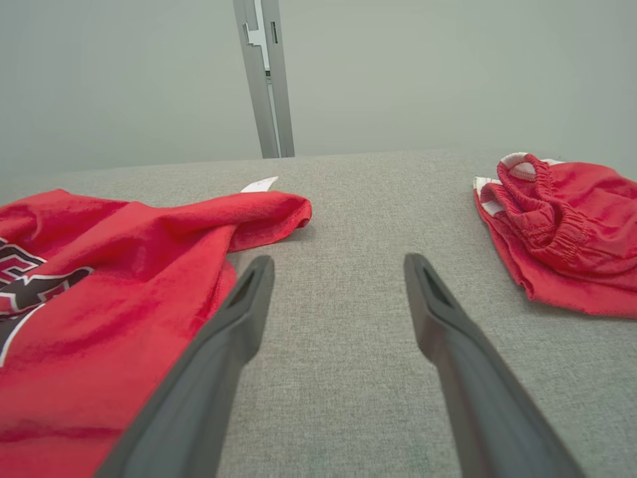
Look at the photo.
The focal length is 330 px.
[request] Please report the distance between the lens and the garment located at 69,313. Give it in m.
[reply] approx. 0.205m
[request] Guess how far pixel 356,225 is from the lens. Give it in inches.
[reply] approx. 11.6in
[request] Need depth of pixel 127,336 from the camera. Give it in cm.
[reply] approx. 20.3cm
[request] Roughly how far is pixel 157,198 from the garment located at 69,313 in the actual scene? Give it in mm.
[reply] approx. 174mm
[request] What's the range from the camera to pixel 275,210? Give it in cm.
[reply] approx. 27.0cm
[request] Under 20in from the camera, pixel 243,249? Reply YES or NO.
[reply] YES
